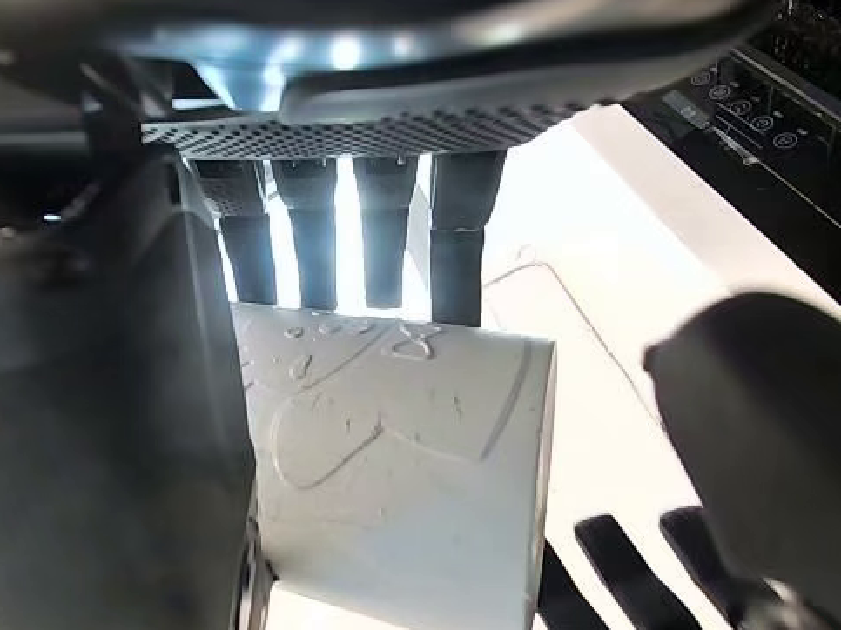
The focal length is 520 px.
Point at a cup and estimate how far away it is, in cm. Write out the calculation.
Location: (392, 475)
Edge pixels: (370, 615), (400, 321)
Span in pixels = sqrt((400 - 370)**2 + (615 - 321)**2) = 296 px
Actual span ~ 5.8 cm
Depth = focal length * actual span / span in pixels = 520 * 5.8 / 296 = 10.2 cm
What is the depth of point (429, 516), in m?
0.091
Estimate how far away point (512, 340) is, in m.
0.108
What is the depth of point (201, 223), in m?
0.061
